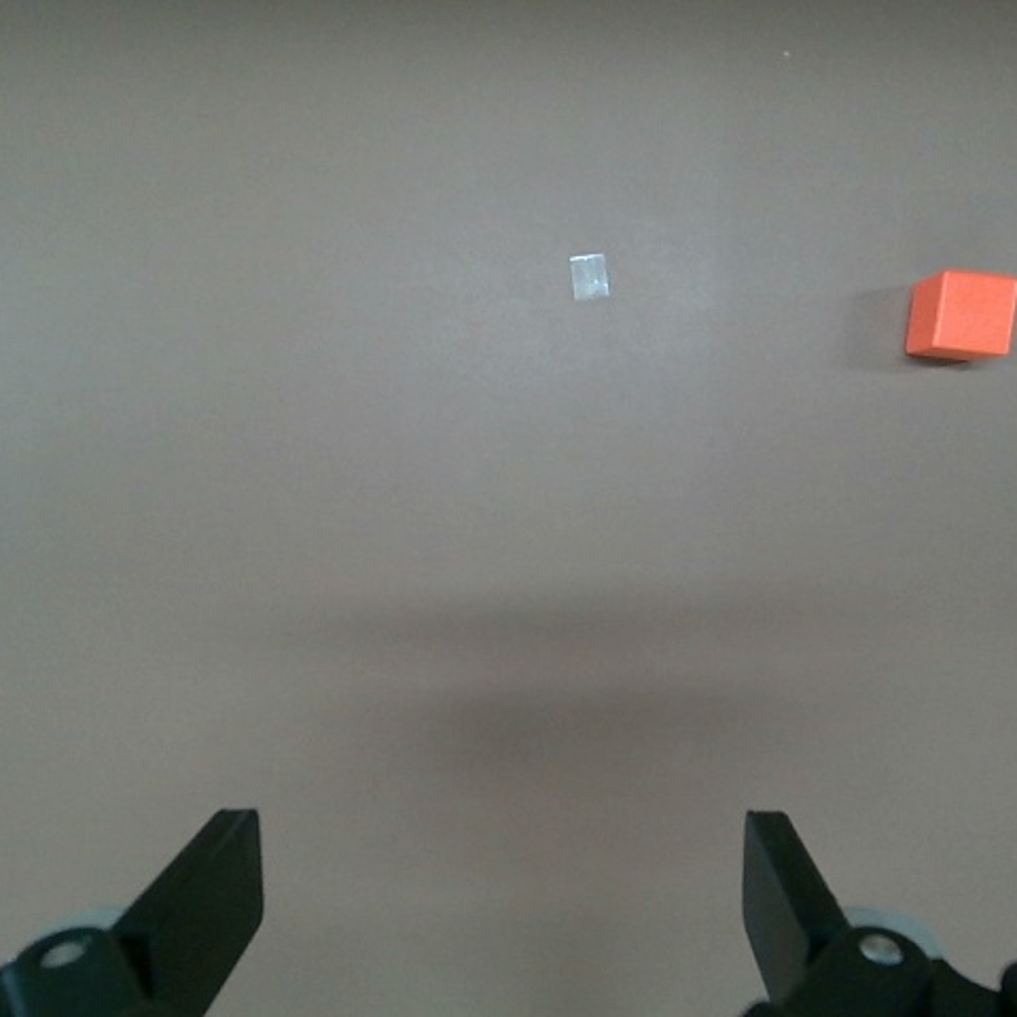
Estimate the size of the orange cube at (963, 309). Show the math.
True size ≈ 5.5 cm
Edge pixels: (957, 358), (968, 272)
Size in pixels = √((968 − 957)² + (358 − 272)²) = 87 px
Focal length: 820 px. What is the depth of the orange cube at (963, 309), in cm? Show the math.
Distance from the camera = focal length × true size ÷ size in pixels = 820 × 5.5 ÷ 87 = 51.8 cm
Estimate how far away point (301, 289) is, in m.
0.573
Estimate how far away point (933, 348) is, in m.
0.537
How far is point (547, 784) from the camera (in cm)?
61.7
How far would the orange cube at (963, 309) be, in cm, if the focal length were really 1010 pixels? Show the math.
Distance from the camera = focal length × true size ÷ size in pixels = 1010 × 5.5 ÷ 87 = 63.9 cm
